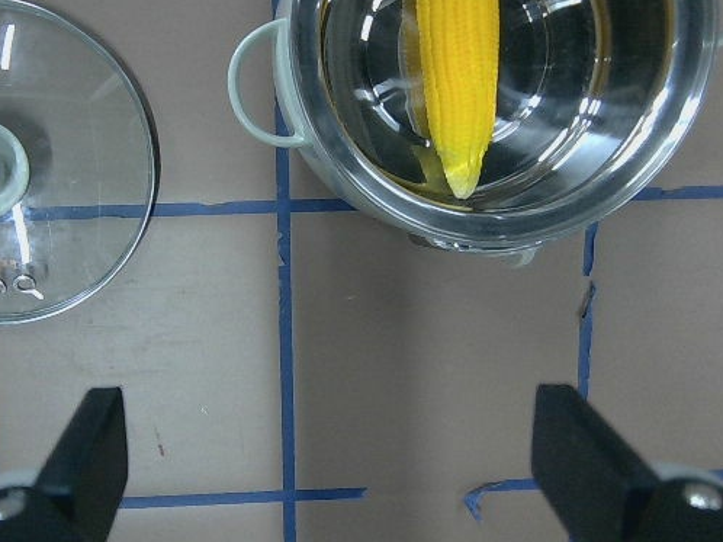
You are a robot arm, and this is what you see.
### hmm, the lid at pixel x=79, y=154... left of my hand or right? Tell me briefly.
The lid at pixel x=79, y=154 is positioned to the gripper's left.

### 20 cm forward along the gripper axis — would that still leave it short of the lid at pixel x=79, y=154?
yes

